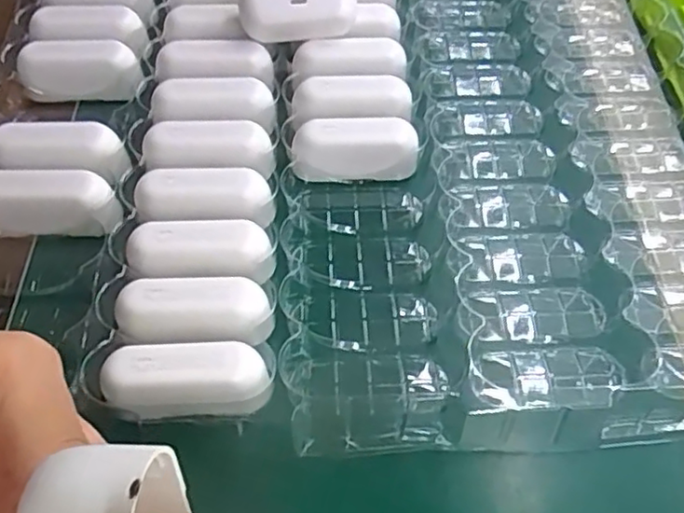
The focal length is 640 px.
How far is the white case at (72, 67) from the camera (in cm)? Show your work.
Edges: (16, 72), (142, 70)
Real size: about 6.9 cm
Size in pixels = sqrt((142 - 16)^2 + (72 - 70)^2) = 126 px
Distance = focal length * real size / size in pixels = 640 * 6.9 / 126 = 35.0 cm
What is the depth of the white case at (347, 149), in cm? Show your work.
Edges: (290, 151), (419, 148)
Real size: about 6.6 cm
Size in pixels = sqrt((419 - 290)^2 + (151 - 148)^2) = 129 px
Distance = focal length * real size / size in pixels = 640 * 6.6 / 129 = 32.7 cm
